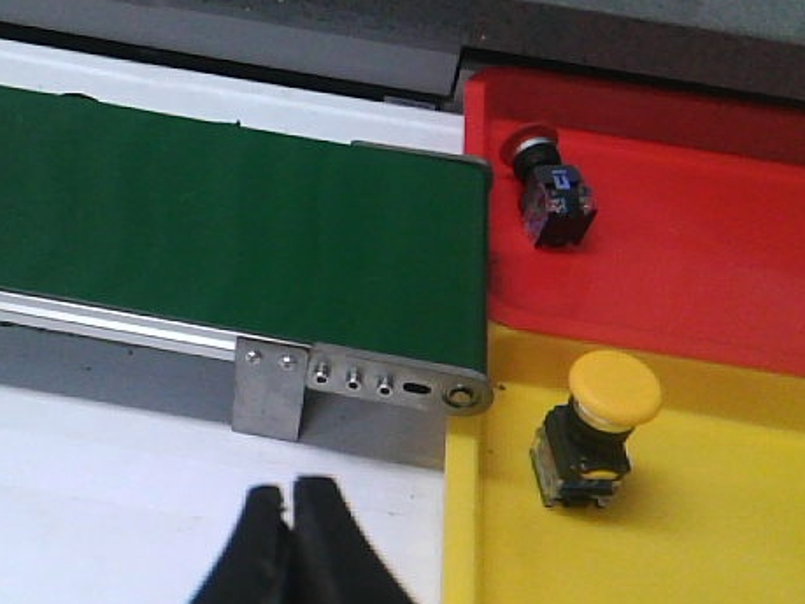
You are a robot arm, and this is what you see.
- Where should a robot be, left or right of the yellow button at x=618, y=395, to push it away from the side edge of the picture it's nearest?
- right
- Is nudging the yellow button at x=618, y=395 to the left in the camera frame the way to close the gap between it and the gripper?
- yes
